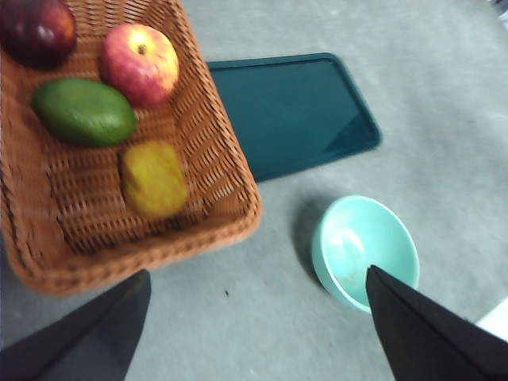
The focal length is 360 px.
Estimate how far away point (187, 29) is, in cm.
38.0
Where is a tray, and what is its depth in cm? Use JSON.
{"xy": [294, 111], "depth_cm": 47.6}
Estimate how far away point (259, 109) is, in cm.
45.3
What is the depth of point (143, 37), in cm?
33.6
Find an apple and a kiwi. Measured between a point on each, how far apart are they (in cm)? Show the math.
Apple: pixel (140, 63), depth ≈ 32.4 cm
Kiwi: pixel (152, 178), depth ≈ 30.9 cm
Difference across the image ≈ 10.5 cm
Depth difference = 32.4 - 30.9 = 1.5 cm
Distance = √(difference across the image² + depth difference²) = √(10.5² + 1.5²) = 10.6 cm
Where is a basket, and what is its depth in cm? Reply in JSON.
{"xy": [231, 152], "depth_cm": 34.2}
